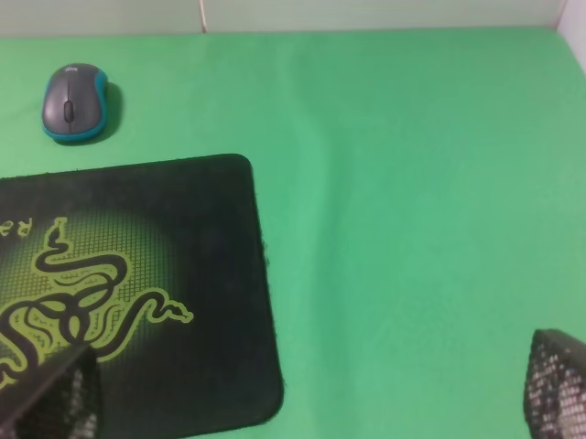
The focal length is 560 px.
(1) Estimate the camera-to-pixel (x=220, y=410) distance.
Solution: 361 millimetres.
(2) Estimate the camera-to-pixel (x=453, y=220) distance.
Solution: 463 millimetres.
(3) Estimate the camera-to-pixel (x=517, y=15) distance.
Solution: 643 millimetres.
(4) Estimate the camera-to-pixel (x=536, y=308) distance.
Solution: 410 millimetres.
